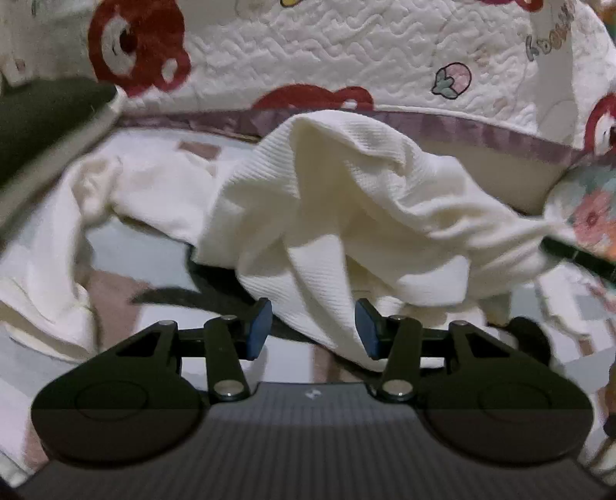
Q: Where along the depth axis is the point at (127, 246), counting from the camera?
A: 9.4 inches
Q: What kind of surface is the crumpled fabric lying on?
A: A bed with patterned bedding
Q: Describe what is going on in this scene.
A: A black gripper is in front of a crumpled cream-white knitted cloth or garment lying on a bed. Behind it is a white quilted cover with red bear-like designs, and another dark gripper-like part reaches in from the right, by the edge of the cloth.
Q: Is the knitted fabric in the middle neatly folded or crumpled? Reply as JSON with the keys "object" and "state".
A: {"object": "knitted fabric", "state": "crumpled"}
